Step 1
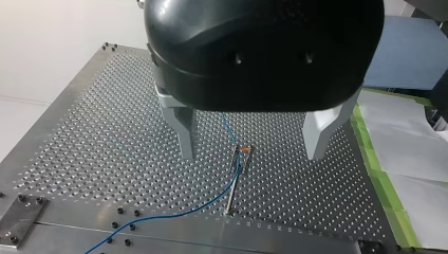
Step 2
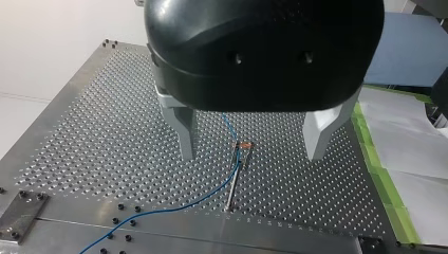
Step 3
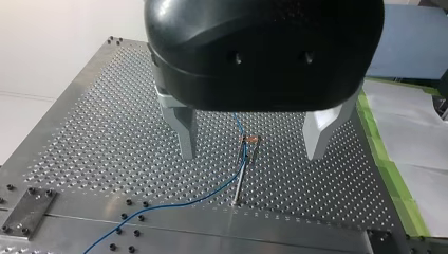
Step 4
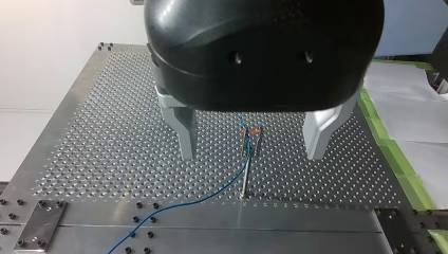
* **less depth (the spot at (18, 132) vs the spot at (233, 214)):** spot at (233, 214)
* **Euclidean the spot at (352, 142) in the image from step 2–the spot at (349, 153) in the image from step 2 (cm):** 5.1
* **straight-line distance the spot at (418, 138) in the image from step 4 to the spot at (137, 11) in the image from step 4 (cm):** 123.0
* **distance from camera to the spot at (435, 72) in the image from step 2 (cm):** 119.2
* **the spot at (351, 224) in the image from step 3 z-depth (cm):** 62.1
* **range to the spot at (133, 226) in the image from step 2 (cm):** 56.0
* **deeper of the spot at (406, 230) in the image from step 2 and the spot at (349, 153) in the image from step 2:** spot at (349, 153) in the image from step 2
